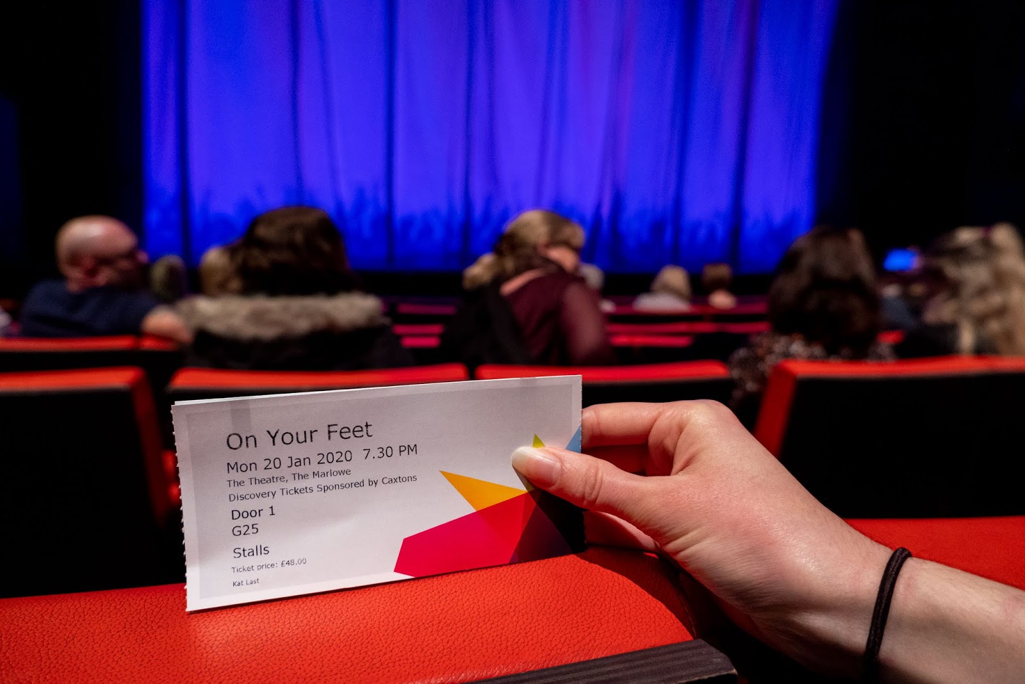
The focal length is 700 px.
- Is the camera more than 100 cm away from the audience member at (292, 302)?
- Yes
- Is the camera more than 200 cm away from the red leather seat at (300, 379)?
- No
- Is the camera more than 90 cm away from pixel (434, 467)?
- No
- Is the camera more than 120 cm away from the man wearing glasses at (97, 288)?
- Yes
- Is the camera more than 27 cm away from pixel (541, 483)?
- Yes
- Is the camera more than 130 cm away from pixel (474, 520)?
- No
